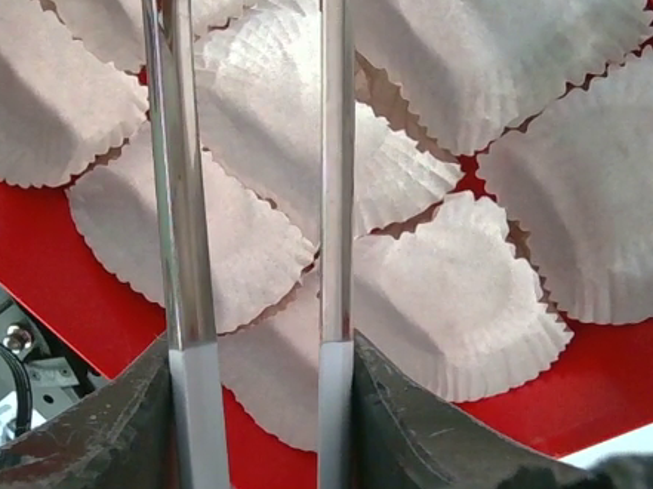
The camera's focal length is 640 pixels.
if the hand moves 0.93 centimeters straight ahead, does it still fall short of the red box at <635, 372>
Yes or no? yes
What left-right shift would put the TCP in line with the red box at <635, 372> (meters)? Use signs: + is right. 0.119
